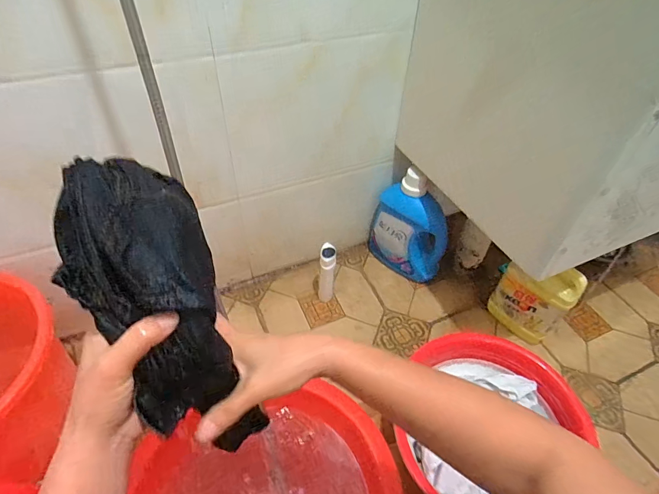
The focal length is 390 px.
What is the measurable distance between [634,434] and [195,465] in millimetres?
855

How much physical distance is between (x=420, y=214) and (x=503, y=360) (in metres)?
0.361

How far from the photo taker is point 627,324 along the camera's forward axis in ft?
3.069

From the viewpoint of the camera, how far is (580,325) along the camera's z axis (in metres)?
0.956

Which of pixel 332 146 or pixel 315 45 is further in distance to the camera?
pixel 332 146

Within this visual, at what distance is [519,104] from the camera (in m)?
0.573

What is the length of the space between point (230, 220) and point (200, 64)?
330mm

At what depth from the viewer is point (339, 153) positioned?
870mm

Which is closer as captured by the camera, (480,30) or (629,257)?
(480,30)

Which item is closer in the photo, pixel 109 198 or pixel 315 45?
pixel 109 198

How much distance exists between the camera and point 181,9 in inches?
21.88

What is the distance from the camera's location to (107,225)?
11.12 inches

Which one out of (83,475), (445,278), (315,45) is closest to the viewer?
(83,475)

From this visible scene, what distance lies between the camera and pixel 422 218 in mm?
918

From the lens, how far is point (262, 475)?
0.675 metres

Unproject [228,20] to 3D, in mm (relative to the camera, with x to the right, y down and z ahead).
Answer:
(-155, -346, 595)

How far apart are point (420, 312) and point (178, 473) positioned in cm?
63.7

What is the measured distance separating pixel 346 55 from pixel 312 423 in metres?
0.690

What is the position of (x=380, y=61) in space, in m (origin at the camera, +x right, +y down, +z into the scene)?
(0.099, -0.358, 0.753)

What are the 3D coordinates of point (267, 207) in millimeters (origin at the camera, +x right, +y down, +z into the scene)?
(-140, -91, 886)

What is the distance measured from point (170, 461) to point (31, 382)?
0.260 meters

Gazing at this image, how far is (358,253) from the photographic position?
1090 mm

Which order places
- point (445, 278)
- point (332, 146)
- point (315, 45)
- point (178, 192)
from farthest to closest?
1. point (445, 278)
2. point (332, 146)
3. point (315, 45)
4. point (178, 192)
